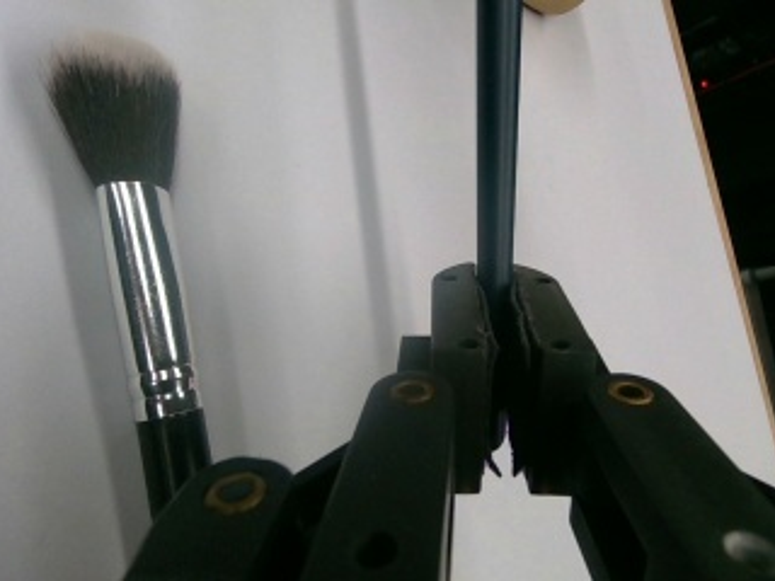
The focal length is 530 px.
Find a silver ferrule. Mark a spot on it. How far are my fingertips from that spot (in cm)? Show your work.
Where the fingertips would meet: pixel (486, 320), depth ≈ 11.2 cm
Silver ferrule: pixel (134, 199), depth ≈ 10.1 cm
Forward = object depth - fingertip depth = 10.1 - 11.2 = -1.1 cm
Right of the fingertips ≈ -6.9 cm
Down from the fingertips ≈ -2.4 cm
Straight-line distance = √(forward² + right² + down²) = √((-1.1)² + (-6.9)² + (-2.4)²) = 7.4 cm
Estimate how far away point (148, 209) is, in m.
0.103
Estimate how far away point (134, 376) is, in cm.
9.8
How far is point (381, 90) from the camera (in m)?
0.174
